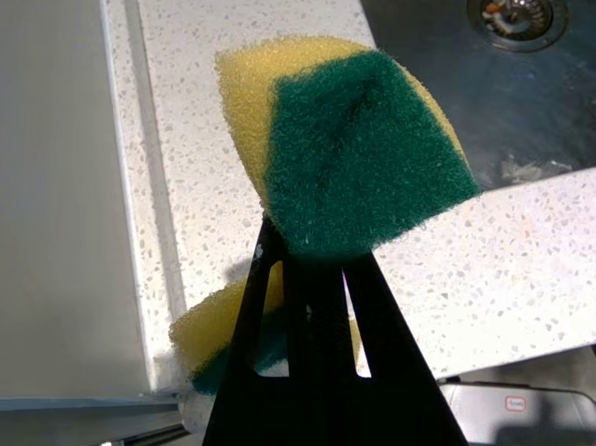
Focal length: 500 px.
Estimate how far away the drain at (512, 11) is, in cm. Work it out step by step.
True size: about 11.9 cm
Edges: (468, 11), (566, 11)
Apparent size = 566 - 468 = 98 px
Distance from the camera = focal length * true size / apparent size = 500 * 11.9 / 98 = 60.7 cm
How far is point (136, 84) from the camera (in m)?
0.29
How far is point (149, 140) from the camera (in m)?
0.28
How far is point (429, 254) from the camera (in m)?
0.30
